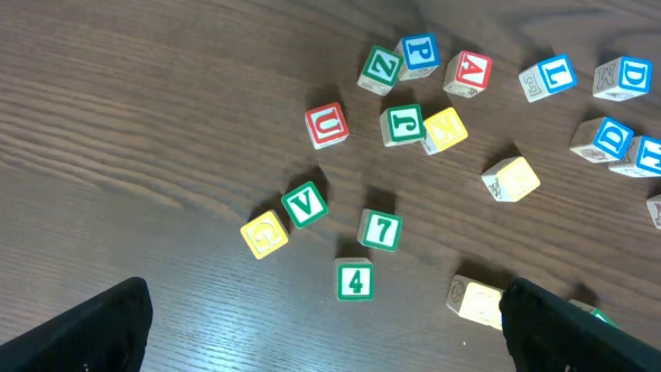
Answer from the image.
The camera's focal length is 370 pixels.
Robot self-check: advance 0.2 m in gripper direction; still short of the wooden block at 623,75?
[a] Yes [b] No
[a]
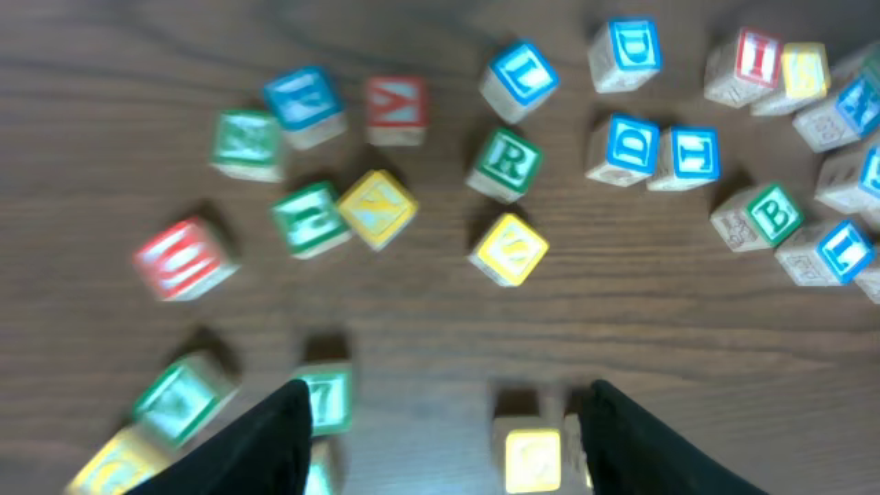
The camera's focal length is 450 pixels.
Robot self-check: advance 0.13 m in gripper direction; still short of the wooden block at 520,80?
[a] No [b] Yes
[b]
